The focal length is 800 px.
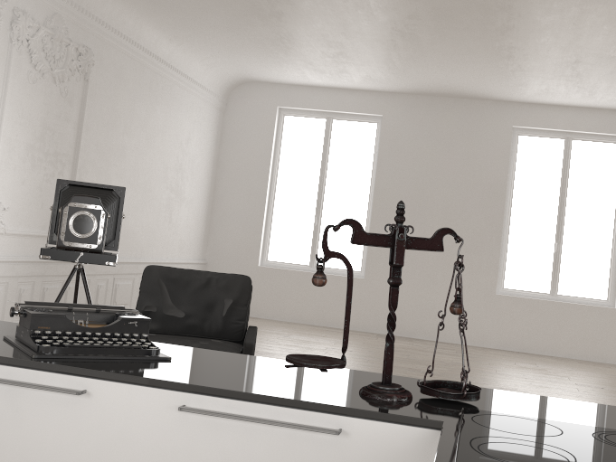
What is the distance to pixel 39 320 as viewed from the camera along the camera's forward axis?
2.12 metres

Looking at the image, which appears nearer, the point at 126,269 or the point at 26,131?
the point at 26,131

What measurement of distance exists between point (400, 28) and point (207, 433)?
7780mm

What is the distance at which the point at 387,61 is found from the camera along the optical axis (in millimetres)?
10659

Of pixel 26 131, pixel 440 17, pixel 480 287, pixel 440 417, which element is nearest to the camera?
pixel 440 417

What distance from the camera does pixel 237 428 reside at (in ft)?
6.03

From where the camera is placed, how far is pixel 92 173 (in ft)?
30.2

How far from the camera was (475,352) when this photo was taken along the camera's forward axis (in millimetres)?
11374

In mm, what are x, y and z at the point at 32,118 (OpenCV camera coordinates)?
(-2682, -1097, 7900)

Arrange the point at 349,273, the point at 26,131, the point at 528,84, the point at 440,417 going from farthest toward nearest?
the point at 528,84, the point at 26,131, the point at 349,273, the point at 440,417

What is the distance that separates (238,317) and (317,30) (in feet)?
15.6

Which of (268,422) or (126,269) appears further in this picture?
(126,269)

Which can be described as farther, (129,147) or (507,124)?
(507,124)

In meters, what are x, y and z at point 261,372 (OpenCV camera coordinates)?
(-0.12, 0.37, 2.13)

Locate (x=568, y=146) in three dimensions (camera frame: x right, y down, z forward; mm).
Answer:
(4040, -1304, 12172)

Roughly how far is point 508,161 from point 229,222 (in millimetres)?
4587

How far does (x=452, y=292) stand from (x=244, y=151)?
4.07m

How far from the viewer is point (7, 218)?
7.71 meters

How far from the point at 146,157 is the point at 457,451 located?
9.51 meters

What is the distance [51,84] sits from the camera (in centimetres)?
815

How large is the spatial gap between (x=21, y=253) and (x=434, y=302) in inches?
258

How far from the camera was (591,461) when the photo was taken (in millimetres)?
1478

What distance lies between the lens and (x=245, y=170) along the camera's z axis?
13134mm
